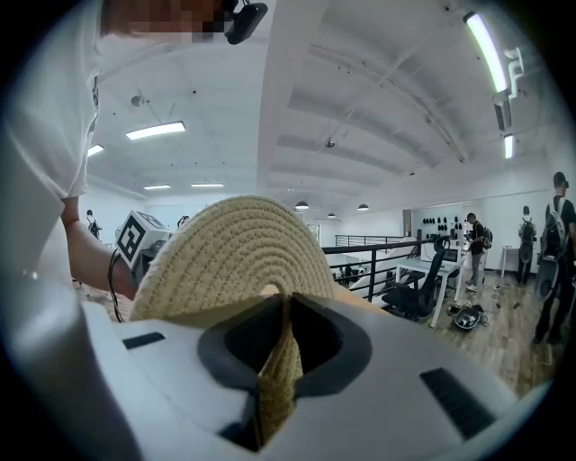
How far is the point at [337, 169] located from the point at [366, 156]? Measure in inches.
49.4
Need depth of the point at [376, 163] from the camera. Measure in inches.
159.2
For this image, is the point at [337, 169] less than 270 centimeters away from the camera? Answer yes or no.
no
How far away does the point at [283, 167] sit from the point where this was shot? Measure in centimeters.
472.3
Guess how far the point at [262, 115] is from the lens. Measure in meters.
0.915
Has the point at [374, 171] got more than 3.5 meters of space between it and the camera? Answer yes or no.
yes
